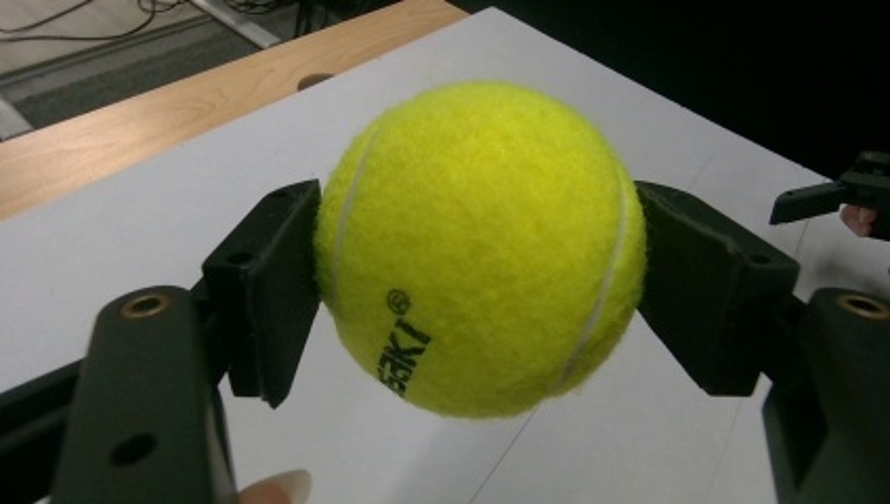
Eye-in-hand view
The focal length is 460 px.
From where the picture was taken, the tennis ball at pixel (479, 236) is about 6 centimetres away.
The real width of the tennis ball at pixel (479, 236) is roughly 5 centimetres.
